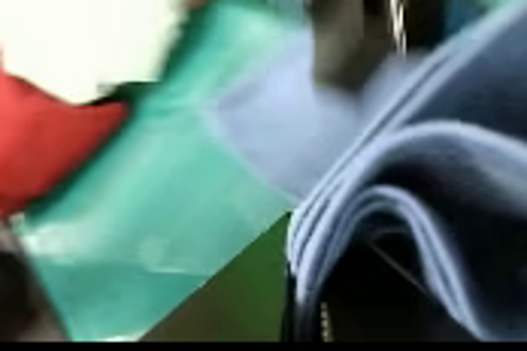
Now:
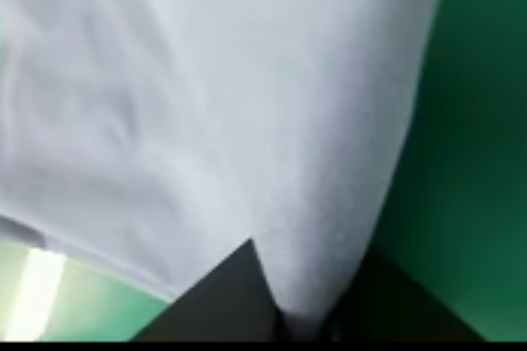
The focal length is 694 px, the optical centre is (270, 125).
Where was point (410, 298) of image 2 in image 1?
on the gripper
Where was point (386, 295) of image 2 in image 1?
on the gripper
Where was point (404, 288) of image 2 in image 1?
on the gripper
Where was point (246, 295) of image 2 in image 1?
on the gripper
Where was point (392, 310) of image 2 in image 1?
on the gripper
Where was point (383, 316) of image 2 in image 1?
on the gripper
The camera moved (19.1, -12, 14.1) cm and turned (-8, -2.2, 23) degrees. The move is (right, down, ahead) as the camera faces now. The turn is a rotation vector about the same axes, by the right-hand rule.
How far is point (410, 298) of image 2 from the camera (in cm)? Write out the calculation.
In image 1: it moves with the camera, so can't triangulate
Estimated depth ≈ 11.8 cm
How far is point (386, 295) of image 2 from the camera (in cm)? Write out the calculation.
In image 1: it moves with the camera, so can't triangulate
Estimated depth ≈ 11.9 cm
